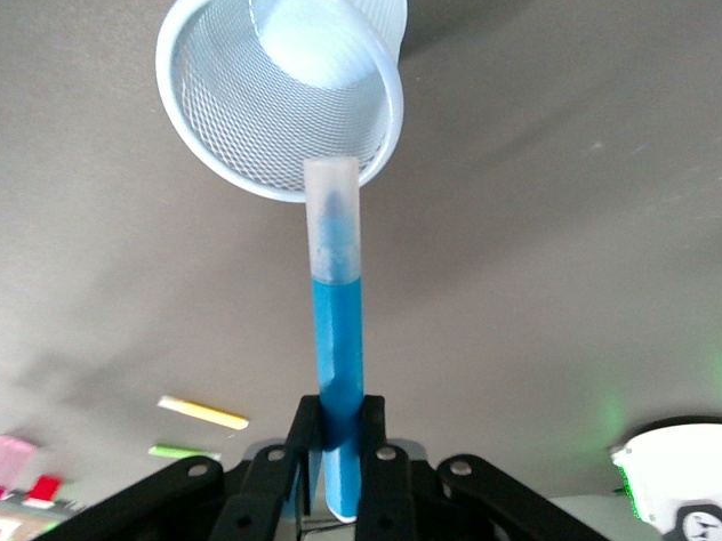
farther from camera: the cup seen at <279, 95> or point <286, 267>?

point <286, 267>

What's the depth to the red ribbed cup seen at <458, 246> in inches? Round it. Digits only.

no red ribbed cup visible

